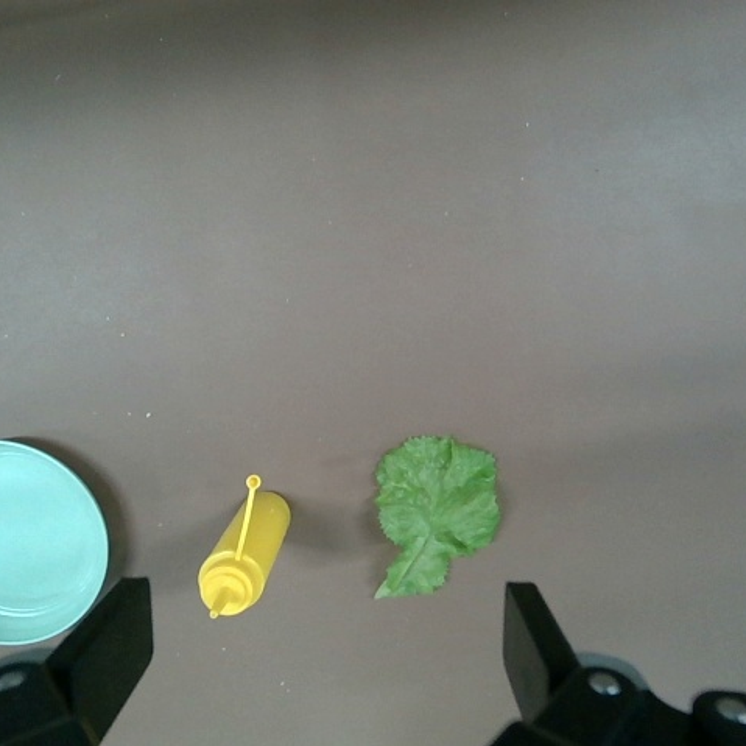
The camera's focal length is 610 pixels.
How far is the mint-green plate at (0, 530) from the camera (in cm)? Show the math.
True size: about 19.5 cm
Edge pixels: (1, 441), (1, 643)
Apparent size = 643 - 441 = 202 px
Distance = focal length * true size / apparent size = 610 * 19.5 / 202 = 58.9 cm
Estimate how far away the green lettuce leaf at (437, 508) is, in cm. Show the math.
True size: about 14.3 cm
Edge pixels: (437, 438), (437, 587)
Apparent size = 587 - 438 = 149 px
Distance = focal length * true size / apparent size = 610 * 14.3 / 149 = 58.5 cm
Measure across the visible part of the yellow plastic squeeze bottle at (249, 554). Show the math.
True size: about 4.5 cm
Edge pixels: (220, 539), (271, 566)
Apparent size = sqrt((271 - 220)^2 + (566 - 539)^2) = 58 px
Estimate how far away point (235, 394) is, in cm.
55.7
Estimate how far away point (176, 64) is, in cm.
51.9
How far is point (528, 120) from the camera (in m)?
0.521
